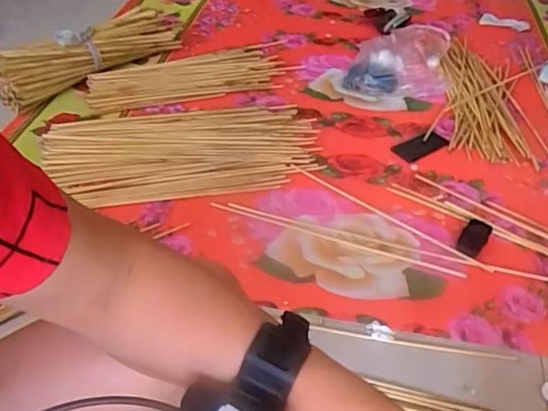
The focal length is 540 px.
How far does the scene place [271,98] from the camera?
1.540 m

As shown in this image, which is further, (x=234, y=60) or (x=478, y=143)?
(x=234, y=60)

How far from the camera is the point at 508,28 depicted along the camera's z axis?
2.066 m

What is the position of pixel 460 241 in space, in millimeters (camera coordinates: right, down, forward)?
(401, 77, 1147)

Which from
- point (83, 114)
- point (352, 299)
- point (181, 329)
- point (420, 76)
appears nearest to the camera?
point (181, 329)

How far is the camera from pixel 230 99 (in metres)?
1.536

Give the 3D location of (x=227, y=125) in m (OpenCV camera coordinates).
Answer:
(-0.118, -0.203, 1.368)

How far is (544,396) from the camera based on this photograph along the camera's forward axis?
2.975 ft

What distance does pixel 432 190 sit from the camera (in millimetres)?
1291

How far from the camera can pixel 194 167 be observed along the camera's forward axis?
1.265 m

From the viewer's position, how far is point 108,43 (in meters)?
1.544

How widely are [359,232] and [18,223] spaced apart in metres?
0.946

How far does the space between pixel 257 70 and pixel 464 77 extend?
64.0 centimetres

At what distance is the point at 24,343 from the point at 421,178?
41.97 inches

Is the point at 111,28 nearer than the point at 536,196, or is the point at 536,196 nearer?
the point at 536,196

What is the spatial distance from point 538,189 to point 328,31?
92.4 centimetres

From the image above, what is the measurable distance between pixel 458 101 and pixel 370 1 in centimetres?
79.5

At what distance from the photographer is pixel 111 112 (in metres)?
1.420

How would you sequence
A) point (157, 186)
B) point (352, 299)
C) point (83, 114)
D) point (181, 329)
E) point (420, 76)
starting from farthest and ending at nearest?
point (420, 76) → point (83, 114) → point (157, 186) → point (352, 299) → point (181, 329)

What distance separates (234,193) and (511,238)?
625 millimetres

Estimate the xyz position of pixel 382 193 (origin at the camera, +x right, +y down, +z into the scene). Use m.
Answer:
(0.260, -0.029, 1.274)

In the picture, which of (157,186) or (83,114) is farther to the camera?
(83,114)

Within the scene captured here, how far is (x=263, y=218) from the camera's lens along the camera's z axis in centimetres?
118.6
